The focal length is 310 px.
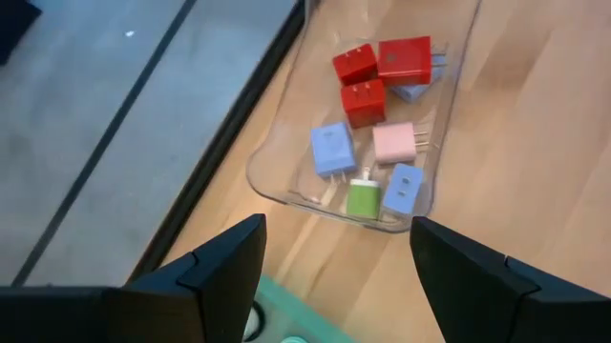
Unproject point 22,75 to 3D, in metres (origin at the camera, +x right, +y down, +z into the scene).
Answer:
(-1.811, -0.627, 1.939)

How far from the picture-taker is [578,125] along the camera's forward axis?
322mm

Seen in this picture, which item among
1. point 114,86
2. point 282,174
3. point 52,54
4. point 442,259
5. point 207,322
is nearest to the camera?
point 207,322

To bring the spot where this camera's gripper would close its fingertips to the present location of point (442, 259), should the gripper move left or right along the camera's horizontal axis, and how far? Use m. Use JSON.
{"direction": "right", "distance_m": 0.026}

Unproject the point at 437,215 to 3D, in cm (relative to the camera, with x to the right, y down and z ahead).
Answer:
(14.2, 4.5, 33.9)

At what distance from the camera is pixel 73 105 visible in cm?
175.9

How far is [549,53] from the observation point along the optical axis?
34.6cm

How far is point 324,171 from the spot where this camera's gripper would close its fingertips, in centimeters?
24.3

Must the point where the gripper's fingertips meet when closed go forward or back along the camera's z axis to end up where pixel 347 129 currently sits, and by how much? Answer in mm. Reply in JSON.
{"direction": "forward", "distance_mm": 249}

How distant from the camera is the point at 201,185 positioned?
0.415m

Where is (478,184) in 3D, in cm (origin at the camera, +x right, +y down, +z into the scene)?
(18.6, 1.1, 33.5)

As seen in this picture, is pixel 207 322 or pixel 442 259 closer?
pixel 207 322

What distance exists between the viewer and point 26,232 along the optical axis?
1.635 m

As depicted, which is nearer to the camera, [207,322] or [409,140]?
[207,322]

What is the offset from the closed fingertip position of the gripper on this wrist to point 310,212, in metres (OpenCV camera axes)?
(-0.007, 0.028, 0.268)

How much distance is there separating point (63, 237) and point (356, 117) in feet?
5.967

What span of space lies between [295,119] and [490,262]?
1.177 ft

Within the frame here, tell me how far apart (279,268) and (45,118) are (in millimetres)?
2123

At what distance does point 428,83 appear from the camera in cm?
33.5

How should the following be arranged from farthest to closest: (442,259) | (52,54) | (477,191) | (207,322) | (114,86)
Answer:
(52,54) → (114,86) → (477,191) → (442,259) → (207,322)

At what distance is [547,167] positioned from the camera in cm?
32.1

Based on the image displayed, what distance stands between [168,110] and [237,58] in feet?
1.436

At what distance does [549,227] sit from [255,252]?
1.112 ft

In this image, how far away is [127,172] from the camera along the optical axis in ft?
5.068

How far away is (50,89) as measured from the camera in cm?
184.4

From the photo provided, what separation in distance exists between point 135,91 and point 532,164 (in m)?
1.827

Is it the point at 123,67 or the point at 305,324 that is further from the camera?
the point at 123,67
